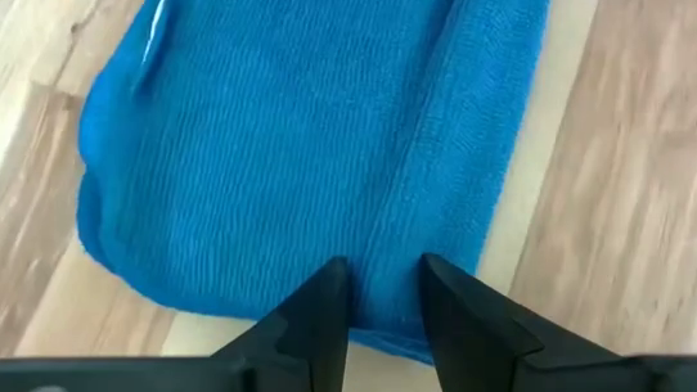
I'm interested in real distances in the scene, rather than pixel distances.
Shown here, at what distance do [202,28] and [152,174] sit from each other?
47 millimetres

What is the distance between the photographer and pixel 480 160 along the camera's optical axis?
0.115 m

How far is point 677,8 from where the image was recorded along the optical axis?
0.419 feet

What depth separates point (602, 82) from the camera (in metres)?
0.125

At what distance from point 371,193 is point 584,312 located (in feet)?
0.216

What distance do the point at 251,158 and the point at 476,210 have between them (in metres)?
0.064

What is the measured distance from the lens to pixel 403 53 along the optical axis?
122 millimetres

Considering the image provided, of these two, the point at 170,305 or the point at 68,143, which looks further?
the point at 68,143

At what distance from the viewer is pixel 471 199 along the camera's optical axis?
4.46 inches

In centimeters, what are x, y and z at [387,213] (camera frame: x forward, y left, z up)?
(10.8, -1.0, -0.5)

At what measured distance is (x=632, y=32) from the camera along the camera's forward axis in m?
0.127

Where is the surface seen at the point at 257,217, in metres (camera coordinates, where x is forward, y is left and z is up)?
(0.115, 0.025, -0.006)

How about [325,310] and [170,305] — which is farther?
[170,305]

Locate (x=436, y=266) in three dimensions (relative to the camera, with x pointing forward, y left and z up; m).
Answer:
(0.096, -0.020, -0.016)

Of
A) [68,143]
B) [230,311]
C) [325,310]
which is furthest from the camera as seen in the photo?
[68,143]

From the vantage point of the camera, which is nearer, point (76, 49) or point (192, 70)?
point (192, 70)

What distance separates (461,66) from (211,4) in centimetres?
7.8

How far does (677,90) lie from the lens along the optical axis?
0.122m

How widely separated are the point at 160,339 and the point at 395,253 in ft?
0.245

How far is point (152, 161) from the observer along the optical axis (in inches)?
4.66

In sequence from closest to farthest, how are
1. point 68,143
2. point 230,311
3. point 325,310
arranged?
point 325,310 < point 230,311 < point 68,143

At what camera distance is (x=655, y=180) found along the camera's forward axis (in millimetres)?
117

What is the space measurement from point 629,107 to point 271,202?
0.108 m
